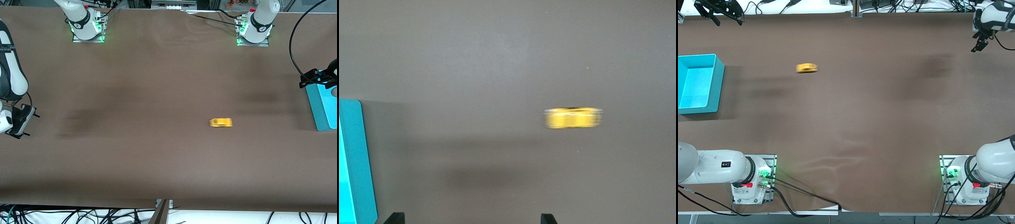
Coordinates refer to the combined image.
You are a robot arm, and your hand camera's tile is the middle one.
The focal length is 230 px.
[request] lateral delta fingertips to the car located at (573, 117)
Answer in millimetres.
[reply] right 208 mm
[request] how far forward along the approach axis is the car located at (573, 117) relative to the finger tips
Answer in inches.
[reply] 14.9 in
